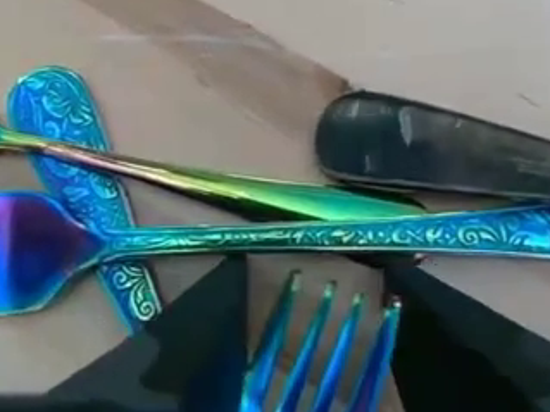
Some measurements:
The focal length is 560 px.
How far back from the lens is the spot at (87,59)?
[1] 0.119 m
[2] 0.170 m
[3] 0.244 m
[1] 0.119 m

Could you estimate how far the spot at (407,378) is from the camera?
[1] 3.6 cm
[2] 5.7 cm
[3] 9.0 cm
[3] 9.0 cm

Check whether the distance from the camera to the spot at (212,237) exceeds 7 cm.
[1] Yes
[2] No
[1] Yes

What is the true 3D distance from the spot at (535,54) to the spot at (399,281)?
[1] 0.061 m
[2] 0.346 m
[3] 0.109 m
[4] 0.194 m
[1] 0.061 m

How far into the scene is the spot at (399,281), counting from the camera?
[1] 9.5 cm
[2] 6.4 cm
[1] 9.5 cm

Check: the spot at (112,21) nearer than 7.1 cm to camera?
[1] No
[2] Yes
[1] No

